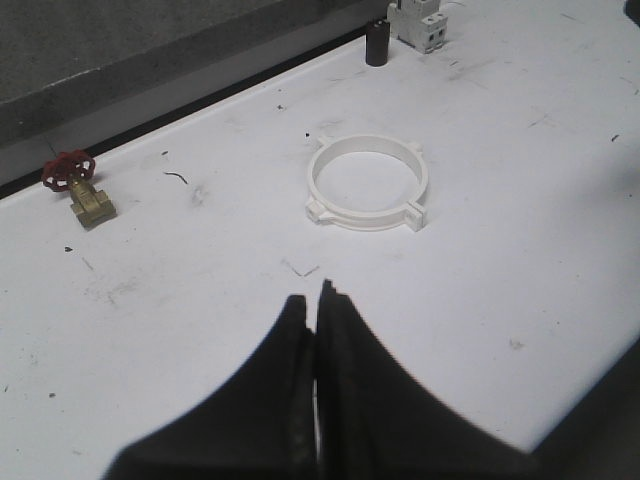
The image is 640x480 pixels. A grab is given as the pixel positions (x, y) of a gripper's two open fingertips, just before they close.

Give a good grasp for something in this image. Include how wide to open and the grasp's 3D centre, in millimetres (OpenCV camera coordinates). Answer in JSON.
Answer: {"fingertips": [[358, 46], [396, 45]], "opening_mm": 48, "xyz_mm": [73, -222, 636]}

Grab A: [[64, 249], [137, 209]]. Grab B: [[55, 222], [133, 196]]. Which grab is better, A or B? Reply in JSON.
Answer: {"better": "B", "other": "misses"}

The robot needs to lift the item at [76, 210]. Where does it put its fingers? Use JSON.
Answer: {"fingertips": [[50, 223], [122, 188]]}

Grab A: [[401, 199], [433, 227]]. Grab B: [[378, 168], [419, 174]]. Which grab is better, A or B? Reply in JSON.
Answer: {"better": "A", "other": "too_narrow"}

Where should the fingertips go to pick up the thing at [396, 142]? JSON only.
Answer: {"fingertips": [[407, 184], [438, 185]]}

